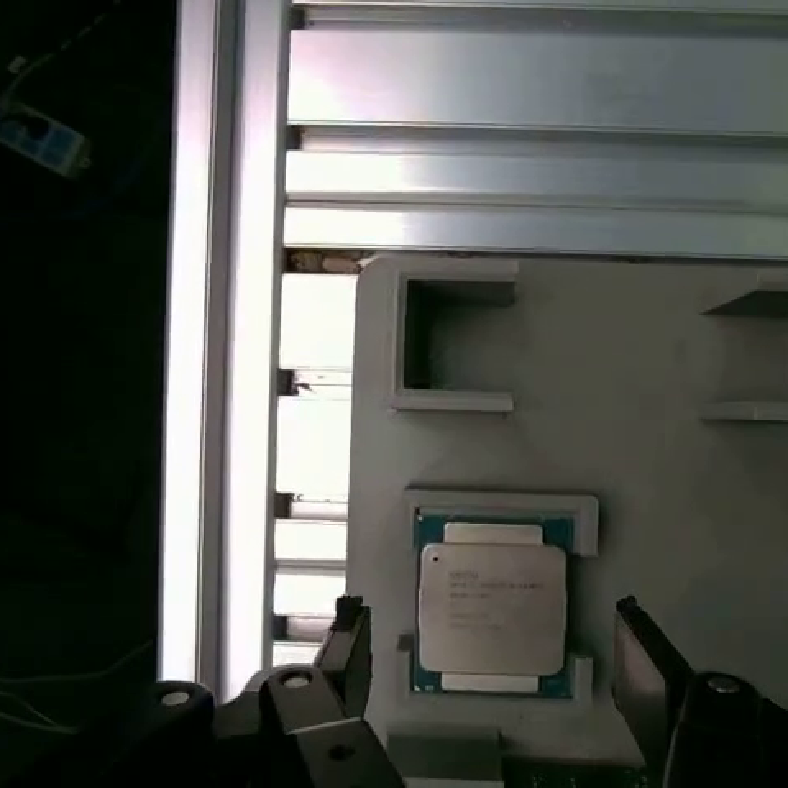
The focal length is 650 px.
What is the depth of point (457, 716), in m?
0.201
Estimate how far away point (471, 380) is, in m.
0.204
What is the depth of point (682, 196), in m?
0.208
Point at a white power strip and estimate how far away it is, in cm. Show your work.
Pixel: (58, 148)
Endpoints: (10, 147), (30, 108)
Size in the image = √((30 - 10)² + (147 - 108)²) = 44 px
True size ≈ 7.2 cm
Depth = focal length · true size / size in the image = 650 · 7.2 / 44 = 106.4 cm
